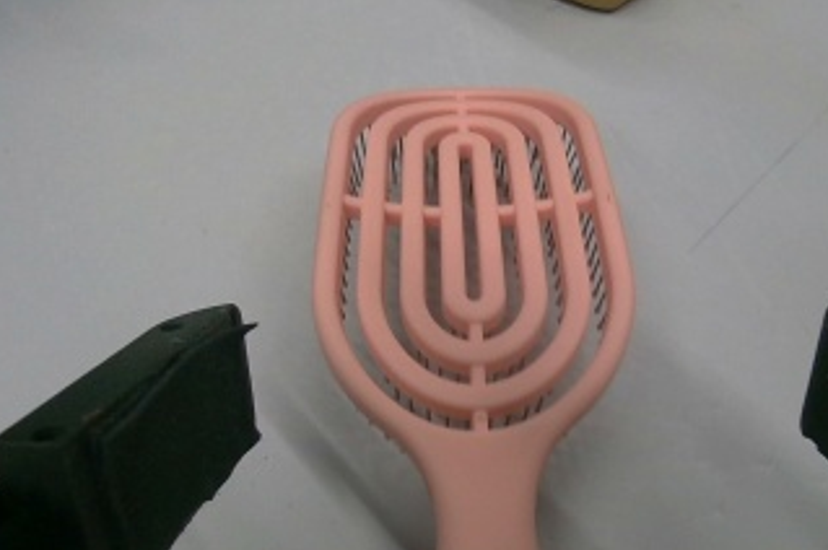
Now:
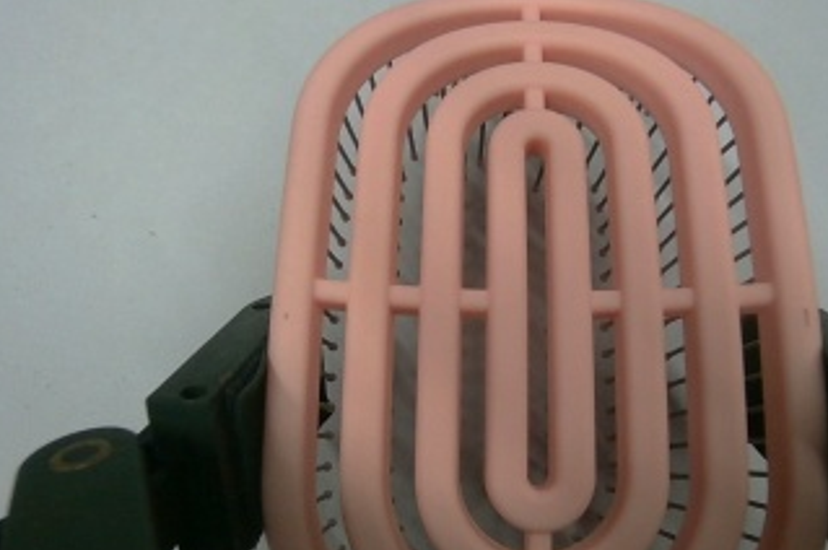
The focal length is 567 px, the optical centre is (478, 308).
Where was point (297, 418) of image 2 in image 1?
[330, 277]
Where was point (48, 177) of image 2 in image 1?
[151, 205]
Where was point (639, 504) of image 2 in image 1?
[533, 306]
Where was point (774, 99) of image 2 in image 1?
[588, 114]
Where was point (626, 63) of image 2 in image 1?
[509, 106]
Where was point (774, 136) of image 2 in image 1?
[589, 129]
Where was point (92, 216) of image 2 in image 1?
[180, 225]
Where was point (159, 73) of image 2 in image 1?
[225, 148]
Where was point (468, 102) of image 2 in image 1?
[425, 130]
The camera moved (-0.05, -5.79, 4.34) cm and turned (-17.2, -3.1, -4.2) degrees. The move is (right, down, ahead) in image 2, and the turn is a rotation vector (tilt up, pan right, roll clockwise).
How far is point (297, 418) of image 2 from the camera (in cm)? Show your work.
Same point in image 1: (330, 277)
Lens distortion: small
Without the rotation = (330, 277) rotated by (17.2, 3.1, 4.2) degrees = (363, 89)
Disparity in y = 89 - 418 = -329 px
Pixels from centre = 89 - 308 = -219 px
Depth = (focal length * move down - pixels from centre * move ahead) / disparity = (567 * (-5.79) - (-219) * 4.34) / (-329) = (-3282.93 - (-950.46)) / (-329) = -2332.47 / (-329) = 7.1 cm
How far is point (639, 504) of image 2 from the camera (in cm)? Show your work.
Same point in image 1: (533, 306)
Lens distortion: small
Without the rotation = (533, 306) rotated by (17.2, 3.1, 4.2) degrees = (574, 135)
Disparity in y = 135 - 504 = -369 px
Pixels from centre = 135 - 308 = -173 px
Depth = (focal length * move down - pixels from centre * move ahead) / disparity = (567 * (-5.79) - (-173) * 4.34) / (-369) = (-3282.93 - (-750.82)) / (-369) = -2532.11 / (-369) = 6.9 cm
